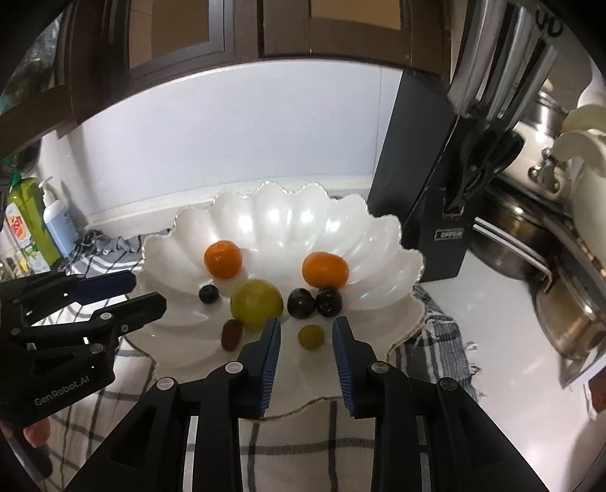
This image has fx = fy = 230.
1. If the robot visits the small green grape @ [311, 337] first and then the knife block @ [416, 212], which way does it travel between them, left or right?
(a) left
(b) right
(b) right
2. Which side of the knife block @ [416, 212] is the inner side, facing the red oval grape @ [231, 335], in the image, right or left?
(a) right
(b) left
(b) left
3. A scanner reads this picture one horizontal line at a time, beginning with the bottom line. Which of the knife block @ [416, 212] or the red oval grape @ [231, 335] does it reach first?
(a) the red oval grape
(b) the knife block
(a) the red oval grape
